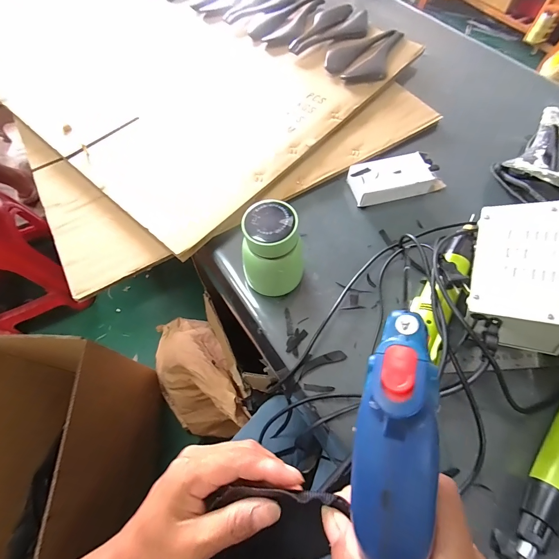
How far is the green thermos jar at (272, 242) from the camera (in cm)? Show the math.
Opposite edges: (271, 199), (273, 297)
True size ≈ 12.5 cm
Apparent size = √((273 - 271)² + (297 - 199)²) = 98 px
Focal length ≈ 300 px
Depth = focal length × true size / apparent size = 300 × 12.5 / 98 = 38.3 cm
